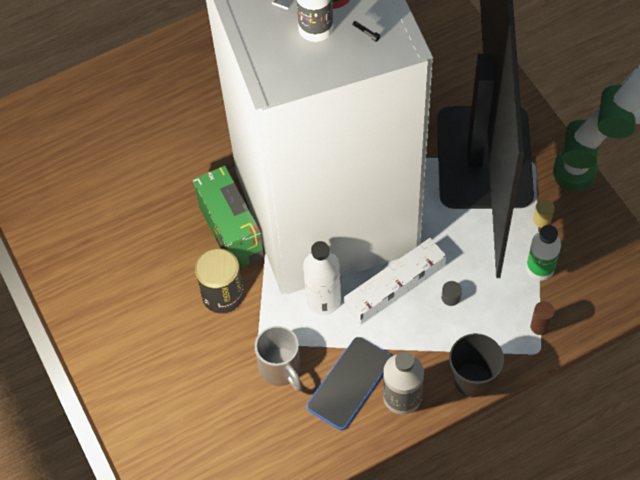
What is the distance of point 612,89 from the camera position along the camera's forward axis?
2086 millimetres

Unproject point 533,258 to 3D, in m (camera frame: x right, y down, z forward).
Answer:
(0.365, 0.032, 2.227)

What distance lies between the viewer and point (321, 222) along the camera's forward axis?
2.103m

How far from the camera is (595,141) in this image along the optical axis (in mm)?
2235

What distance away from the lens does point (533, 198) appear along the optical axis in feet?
7.701

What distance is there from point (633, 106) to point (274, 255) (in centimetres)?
62.9

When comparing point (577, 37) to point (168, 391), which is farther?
point (577, 37)

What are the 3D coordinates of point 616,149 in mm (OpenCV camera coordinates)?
(715, -218, 3140)

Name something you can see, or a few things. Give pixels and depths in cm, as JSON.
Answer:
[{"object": "bottle", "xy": [543, 253], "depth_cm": 219.6}, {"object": "can", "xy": [219, 281], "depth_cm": 217.4}]

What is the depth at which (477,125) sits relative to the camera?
226.0 cm

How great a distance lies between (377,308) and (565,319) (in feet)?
1.062

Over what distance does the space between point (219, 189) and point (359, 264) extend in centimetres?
27.7

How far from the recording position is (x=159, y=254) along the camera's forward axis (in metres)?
2.329

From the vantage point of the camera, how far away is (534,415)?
2.821m

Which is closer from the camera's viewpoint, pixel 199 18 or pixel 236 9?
pixel 236 9

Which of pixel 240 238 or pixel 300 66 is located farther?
pixel 240 238

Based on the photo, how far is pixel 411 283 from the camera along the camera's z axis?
2.253 m

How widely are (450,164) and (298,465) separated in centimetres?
63.1
